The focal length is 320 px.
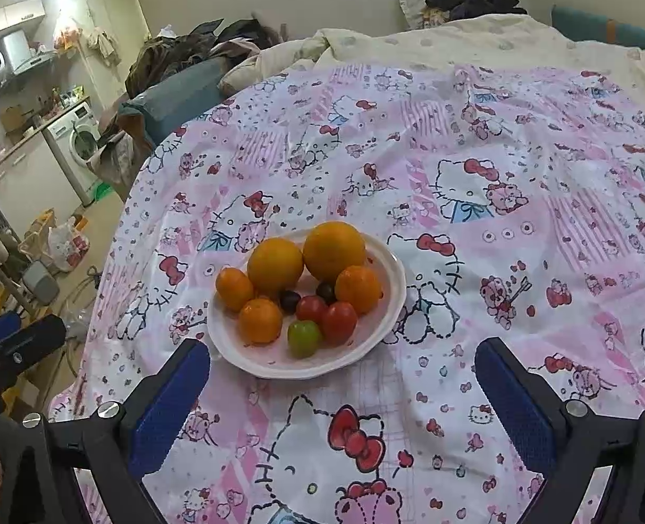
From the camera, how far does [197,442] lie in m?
0.24

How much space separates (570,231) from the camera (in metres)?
0.27

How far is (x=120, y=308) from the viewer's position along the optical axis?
0.37m

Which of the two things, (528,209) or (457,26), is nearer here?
(528,209)

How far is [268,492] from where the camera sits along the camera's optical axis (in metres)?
0.20

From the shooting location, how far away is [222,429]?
249 millimetres

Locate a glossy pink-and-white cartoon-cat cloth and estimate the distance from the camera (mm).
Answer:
[538,216], 295 mm

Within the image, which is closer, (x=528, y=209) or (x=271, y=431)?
(x=271, y=431)

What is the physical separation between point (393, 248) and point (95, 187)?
2844 millimetres

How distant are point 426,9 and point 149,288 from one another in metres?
1.58

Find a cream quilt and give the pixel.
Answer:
(487, 43)

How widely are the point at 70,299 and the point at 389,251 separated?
1749 millimetres

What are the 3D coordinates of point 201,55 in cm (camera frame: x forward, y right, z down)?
(77.5, -37.2, -60.6)

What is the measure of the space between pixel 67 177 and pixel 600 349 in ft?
9.91

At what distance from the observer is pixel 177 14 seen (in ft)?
3.80

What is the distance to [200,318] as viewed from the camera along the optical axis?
1.097 ft

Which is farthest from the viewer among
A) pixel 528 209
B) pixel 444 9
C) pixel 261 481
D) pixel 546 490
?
pixel 444 9

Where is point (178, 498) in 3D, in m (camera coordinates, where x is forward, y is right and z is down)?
(0.196, -0.123, 0.197)

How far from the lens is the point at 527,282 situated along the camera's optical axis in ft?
0.85
